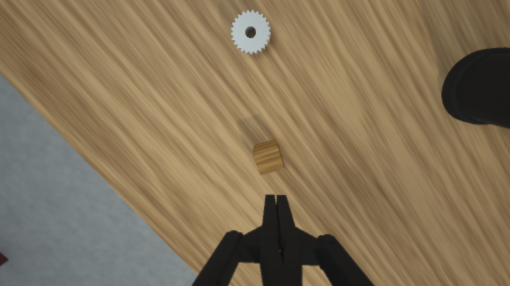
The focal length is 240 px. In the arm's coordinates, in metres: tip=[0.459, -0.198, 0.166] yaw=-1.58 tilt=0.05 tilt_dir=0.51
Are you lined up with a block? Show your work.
Block: pixel (268, 157)
Going straight down, the gripper lands at: (271, 127)
Gap right in the picture: about -0.003 m
Gap up in the picture: about -0.032 m
Picture right, in the arm's axes = (cos(yaw), sin(yaw)) = (cos(-1.58), sin(-1.58)) = (-0.009, -1.000)
Picture up, in the arm's axes = (-sin(yaw), cos(yaw)) = (1.000, -0.009)
Move = gap right * picture right + gap up * picture up = -0.003 * (-0.009, -1.000) + (-0.032) * (1.000, -0.009) = (-0.032, 0.003) m
Goal = tip + move = (0.459, -0.198) + (-0.032, 0.003) = (0.427, -0.195) m
Length of the move = sqrt((-0.032)^2 + 0.003^2) = 0.032 m
Lined up (within 0.02 m)? 0.032 >= 0.02, so no
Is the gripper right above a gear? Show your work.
Gear: pixel (250, 23)
Going straight down, the gripper lands at: (271, 127)
Gap right in the picture: about -0.029 m
Gap up in the picture: about 0.125 m
Picture right, in the arm's axes = (cos(yaw), sin(yaw)) = (cos(-1.58), sin(-1.58)) = (-0.009, -1.000)
Picture up, in the arm's axes = (-sin(yaw), cos(yaw)) = (1.000, -0.009)
Move = gap right * picture right + gap up * picture up = -0.029 * (-0.009, -1.000) + 0.125 * (1.000, -0.009) = (0.125, 0.028) m
Goal = tip + move = (0.459, -0.198) + (0.125, 0.028) = (0.584, -0.170) m
Length of the move = sqrt(0.125^2 + 0.028^2) = 0.128 m
Lined up (within 0.02 m)? 0.128 >= 0.02, so no
